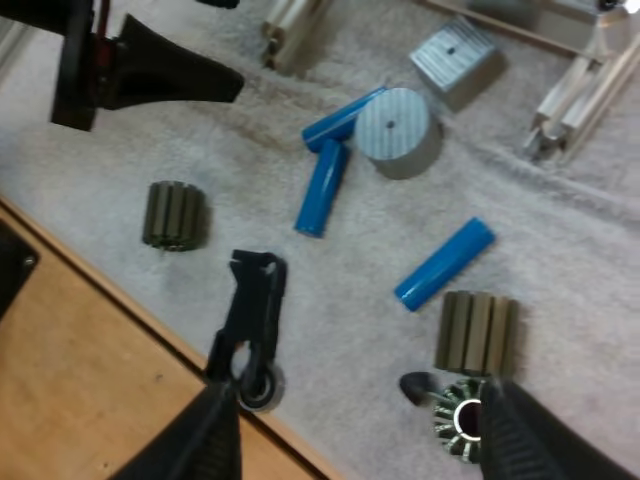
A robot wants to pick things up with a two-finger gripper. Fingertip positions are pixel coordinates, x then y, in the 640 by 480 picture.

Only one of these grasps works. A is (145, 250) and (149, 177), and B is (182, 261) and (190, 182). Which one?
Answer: B

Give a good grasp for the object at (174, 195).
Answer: [[176, 278], [187, 168]]

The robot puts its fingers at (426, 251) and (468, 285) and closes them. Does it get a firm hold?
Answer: Yes

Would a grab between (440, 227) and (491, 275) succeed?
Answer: Yes

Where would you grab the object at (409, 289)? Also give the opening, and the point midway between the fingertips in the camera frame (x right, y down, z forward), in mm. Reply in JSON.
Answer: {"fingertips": [[425, 245], [469, 291]], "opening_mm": 40, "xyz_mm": [70, 11, 357]}

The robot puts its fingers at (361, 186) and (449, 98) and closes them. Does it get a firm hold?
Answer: No

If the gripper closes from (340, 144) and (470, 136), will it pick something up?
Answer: Yes

